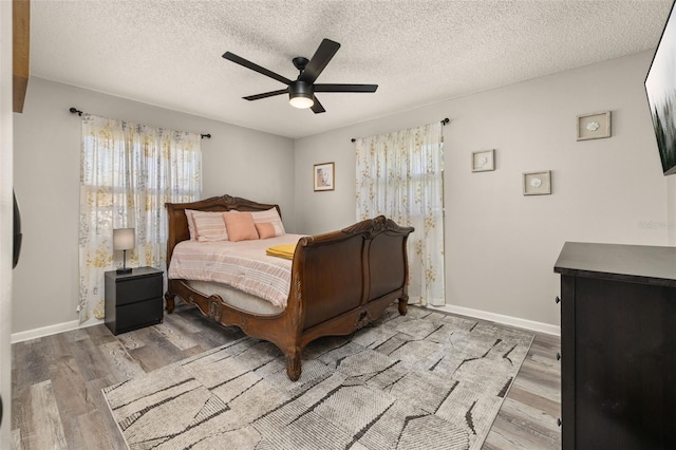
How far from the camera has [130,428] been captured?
5.57ft

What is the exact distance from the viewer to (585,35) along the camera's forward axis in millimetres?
2357

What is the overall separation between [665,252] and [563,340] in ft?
2.63

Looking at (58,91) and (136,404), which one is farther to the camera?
(58,91)

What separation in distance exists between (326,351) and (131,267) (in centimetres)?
249

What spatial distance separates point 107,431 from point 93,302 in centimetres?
209

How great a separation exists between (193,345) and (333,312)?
4.49 feet

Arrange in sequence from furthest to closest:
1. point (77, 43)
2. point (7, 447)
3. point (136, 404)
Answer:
point (77, 43) → point (136, 404) → point (7, 447)

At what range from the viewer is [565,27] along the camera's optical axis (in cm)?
227

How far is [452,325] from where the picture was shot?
3.19 metres

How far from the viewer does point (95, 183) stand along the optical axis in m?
3.26

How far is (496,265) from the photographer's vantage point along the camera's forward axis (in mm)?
3328

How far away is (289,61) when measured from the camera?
2711 mm

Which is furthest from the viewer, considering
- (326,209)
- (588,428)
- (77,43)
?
(326,209)

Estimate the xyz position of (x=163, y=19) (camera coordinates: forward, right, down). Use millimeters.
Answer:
(2143, -1252, -1471)

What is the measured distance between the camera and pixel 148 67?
279 cm

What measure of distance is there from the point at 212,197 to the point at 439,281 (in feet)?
10.8

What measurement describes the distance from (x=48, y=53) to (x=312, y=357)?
3.41 meters

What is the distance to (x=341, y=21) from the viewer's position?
216cm

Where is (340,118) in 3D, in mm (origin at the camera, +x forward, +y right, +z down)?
(4355, 38, -1545)

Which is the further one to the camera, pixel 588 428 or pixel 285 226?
pixel 285 226

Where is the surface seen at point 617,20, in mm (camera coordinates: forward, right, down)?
(2182, 2037, -1490)

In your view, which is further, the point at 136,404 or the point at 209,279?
the point at 209,279
